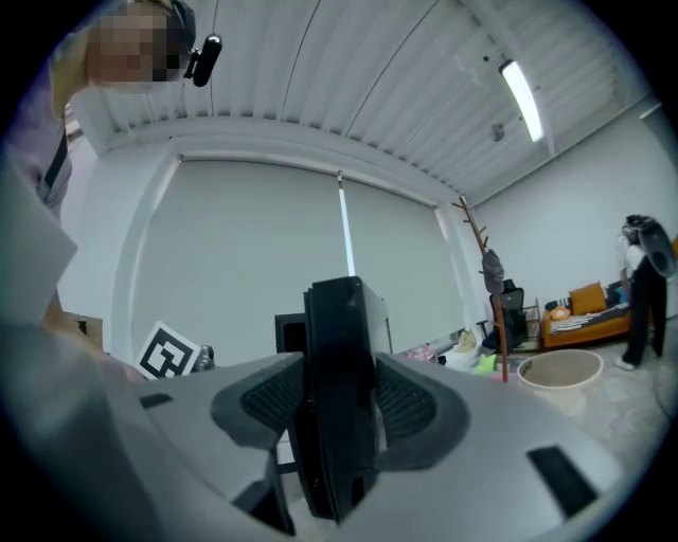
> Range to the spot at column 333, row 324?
0.11 m
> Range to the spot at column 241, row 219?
1.15 m
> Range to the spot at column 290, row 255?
1.24 m
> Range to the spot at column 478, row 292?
1.88 m
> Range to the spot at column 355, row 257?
1.47 m
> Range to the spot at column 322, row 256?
1.35 m
